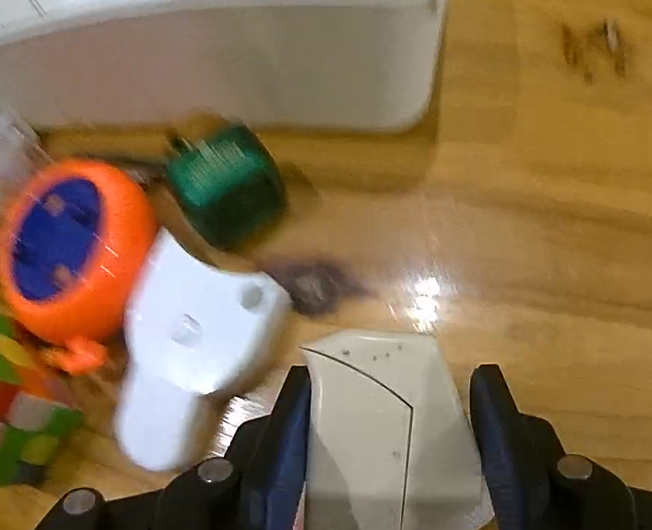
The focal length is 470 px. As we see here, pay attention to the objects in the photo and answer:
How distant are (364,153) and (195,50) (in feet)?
0.275

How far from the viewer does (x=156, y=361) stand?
0.159m

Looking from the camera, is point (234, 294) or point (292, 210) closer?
point (234, 294)

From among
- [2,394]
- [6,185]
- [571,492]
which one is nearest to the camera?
[571,492]

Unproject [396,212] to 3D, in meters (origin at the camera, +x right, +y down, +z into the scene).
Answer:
(0.028, -0.021, 0.187)

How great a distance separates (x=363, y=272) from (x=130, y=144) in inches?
5.43

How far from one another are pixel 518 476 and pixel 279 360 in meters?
0.112

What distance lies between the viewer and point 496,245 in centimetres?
17.6

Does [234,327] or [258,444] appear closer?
[258,444]

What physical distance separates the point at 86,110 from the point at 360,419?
0.195 metres

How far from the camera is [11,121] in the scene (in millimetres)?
211

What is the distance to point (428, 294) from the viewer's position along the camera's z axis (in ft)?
0.568

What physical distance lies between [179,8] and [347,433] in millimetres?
137

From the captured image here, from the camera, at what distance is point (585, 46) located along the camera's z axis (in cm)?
20.6

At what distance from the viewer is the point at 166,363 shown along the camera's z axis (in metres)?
0.159

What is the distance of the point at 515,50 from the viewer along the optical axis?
21.0 cm

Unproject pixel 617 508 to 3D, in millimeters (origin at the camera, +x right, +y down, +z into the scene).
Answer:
(46, 41, 58)

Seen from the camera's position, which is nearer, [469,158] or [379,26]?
[379,26]

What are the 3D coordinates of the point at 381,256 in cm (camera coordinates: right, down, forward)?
(2.1, -0.3, 18.1)

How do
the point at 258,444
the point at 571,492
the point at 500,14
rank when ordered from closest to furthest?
the point at 571,492 → the point at 258,444 → the point at 500,14

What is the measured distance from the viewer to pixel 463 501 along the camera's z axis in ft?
0.329

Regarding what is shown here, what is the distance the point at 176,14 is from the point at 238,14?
0.022m

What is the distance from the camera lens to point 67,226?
16.7 cm
